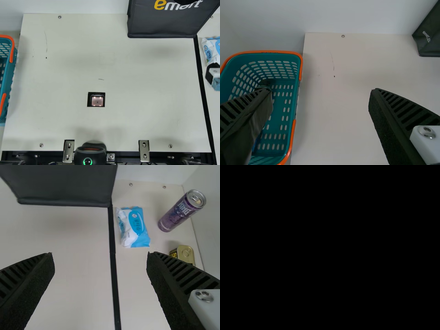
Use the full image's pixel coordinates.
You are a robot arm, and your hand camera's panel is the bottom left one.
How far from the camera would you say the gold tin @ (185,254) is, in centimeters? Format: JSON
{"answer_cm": 40.5}
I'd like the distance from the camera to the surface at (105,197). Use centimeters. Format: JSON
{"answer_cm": 43.4}
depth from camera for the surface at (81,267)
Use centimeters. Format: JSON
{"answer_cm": 39.4}
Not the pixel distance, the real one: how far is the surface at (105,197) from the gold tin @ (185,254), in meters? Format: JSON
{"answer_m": 0.306}
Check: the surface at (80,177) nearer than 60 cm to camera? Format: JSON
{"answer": true}
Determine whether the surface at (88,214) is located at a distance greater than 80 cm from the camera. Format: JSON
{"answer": false}
